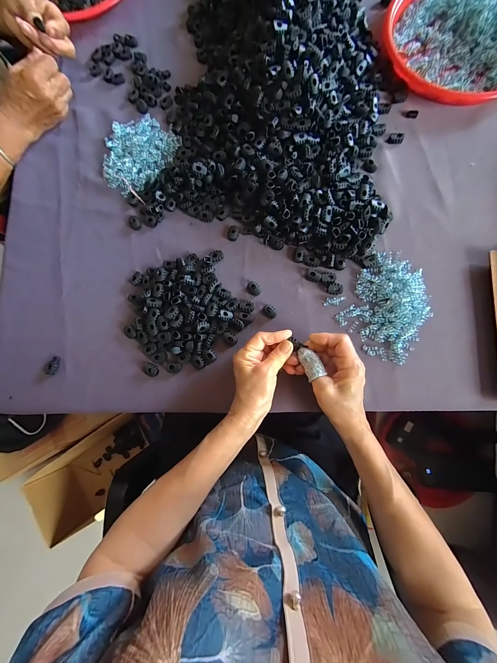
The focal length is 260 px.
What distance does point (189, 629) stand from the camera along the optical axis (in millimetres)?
160

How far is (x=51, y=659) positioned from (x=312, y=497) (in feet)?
0.83

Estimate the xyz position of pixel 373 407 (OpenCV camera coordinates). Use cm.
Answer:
(17.0, 10.4, 35.1)

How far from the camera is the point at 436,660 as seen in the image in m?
0.17

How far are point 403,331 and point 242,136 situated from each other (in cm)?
37.7

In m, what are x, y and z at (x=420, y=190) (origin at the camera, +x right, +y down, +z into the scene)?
(0.262, -0.215, 0.394)

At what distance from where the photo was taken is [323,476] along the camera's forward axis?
0.36m

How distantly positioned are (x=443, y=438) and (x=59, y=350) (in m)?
0.86

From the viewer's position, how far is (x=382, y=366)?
35.9 centimetres

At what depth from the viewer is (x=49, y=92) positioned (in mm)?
422

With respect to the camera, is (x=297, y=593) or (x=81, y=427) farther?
(x=81, y=427)

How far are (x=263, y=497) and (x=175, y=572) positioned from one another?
12.5 centimetres

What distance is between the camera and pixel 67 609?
0.21 metres

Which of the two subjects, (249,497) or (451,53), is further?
(451,53)

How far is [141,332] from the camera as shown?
0.39 m

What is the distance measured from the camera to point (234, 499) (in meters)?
0.31

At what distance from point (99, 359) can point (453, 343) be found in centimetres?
51.4

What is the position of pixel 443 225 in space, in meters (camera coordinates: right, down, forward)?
(0.290, -0.158, 0.385)

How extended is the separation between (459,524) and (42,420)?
1142 millimetres

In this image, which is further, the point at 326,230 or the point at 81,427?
the point at 81,427

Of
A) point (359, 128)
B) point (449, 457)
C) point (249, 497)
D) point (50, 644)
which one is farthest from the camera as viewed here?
point (449, 457)

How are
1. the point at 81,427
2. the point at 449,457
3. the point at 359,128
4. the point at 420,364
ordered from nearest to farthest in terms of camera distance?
the point at 420,364, the point at 359,128, the point at 449,457, the point at 81,427

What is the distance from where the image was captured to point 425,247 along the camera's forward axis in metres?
0.38
